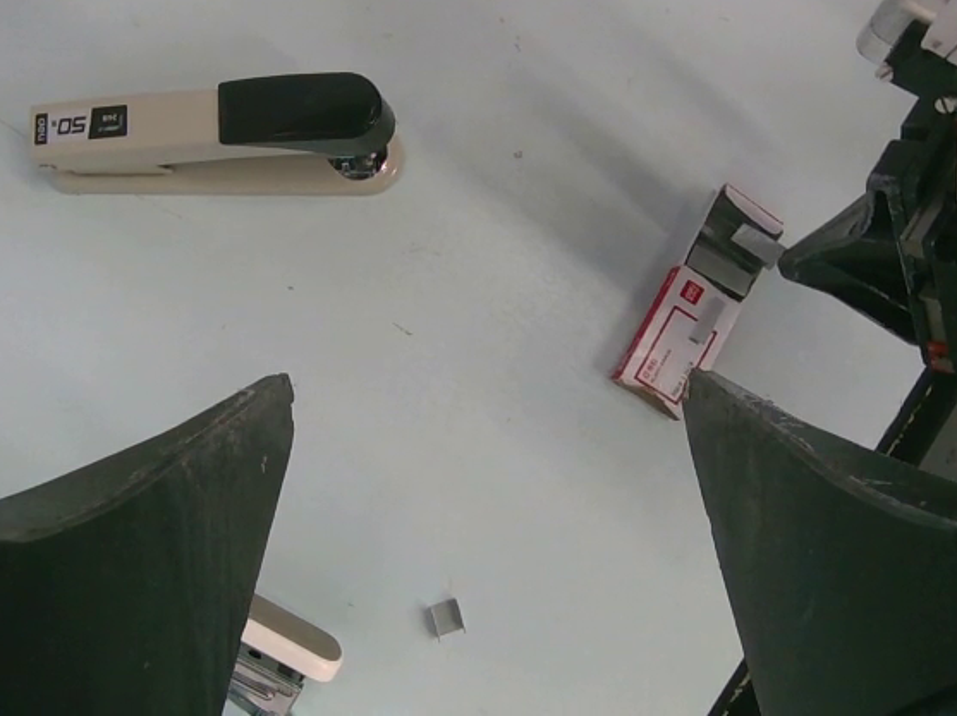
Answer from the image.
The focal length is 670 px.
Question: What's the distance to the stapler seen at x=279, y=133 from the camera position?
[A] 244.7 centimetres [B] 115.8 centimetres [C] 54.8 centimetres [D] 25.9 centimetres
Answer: D

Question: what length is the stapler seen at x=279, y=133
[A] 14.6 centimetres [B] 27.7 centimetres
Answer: A

